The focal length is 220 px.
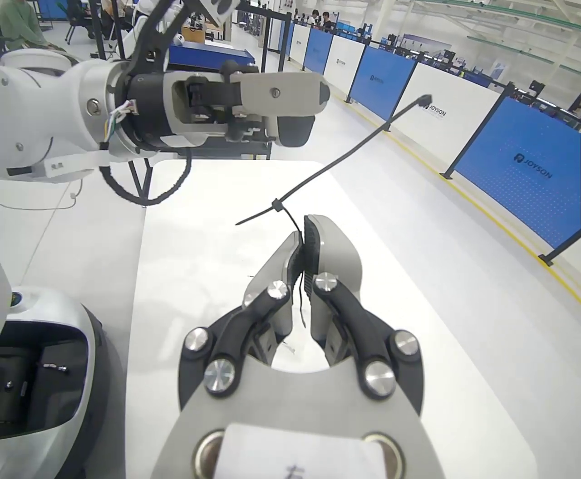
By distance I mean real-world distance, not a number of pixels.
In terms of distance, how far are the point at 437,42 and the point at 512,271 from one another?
553.1 centimetres

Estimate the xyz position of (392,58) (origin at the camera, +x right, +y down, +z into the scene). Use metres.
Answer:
(1.474, -2.795, 3.440)

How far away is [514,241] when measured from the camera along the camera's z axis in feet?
7.237

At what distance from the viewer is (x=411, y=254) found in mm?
1712

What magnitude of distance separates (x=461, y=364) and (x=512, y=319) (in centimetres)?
157.9

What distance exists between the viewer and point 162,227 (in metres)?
0.486

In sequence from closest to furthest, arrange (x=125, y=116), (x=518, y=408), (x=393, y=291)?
(x=125, y=116) → (x=393, y=291) → (x=518, y=408)

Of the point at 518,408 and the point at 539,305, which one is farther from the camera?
the point at 539,305

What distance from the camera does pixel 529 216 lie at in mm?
2166

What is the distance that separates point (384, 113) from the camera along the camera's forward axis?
381.0cm

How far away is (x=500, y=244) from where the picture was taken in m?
2.098

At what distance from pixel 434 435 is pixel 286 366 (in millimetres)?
259

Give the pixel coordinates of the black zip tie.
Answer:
[344,156]

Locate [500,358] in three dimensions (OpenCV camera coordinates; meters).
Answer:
(1.171, 0.764, 1.225)

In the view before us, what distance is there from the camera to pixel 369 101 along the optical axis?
4.036 m

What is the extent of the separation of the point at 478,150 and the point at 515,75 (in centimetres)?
306.8

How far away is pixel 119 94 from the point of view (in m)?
0.145

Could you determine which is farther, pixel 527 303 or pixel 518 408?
pixel 527 303
